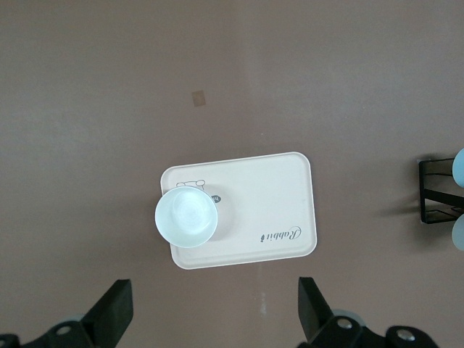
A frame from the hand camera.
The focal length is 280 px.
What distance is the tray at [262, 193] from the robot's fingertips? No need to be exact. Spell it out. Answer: Forty-two centimetres.
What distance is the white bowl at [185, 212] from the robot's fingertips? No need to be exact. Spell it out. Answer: Forty-two centimetres.
